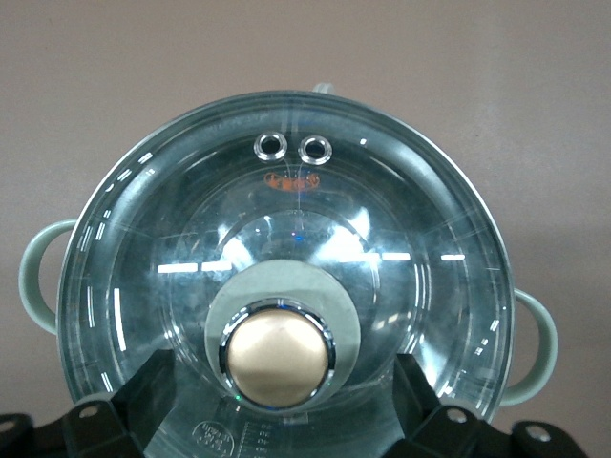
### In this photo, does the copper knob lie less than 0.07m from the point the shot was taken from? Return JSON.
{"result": false}

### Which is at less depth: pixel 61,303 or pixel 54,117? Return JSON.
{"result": "pixel 61,303"}

